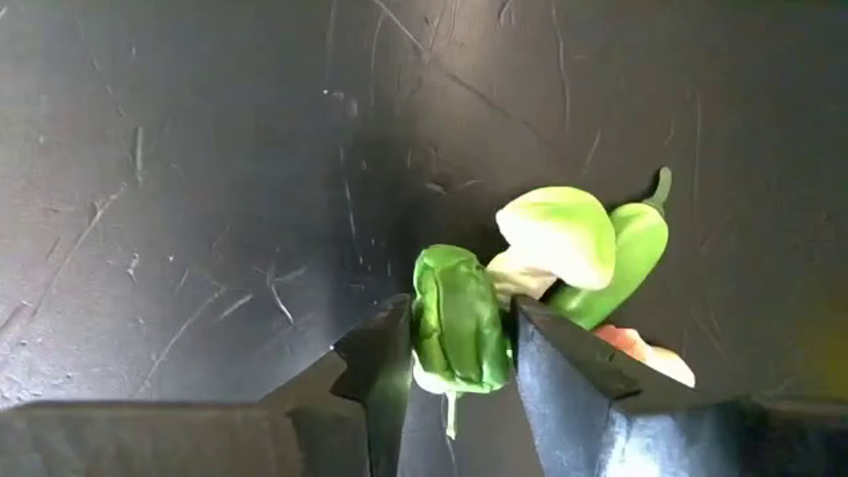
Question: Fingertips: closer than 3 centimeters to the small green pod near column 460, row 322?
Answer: yes

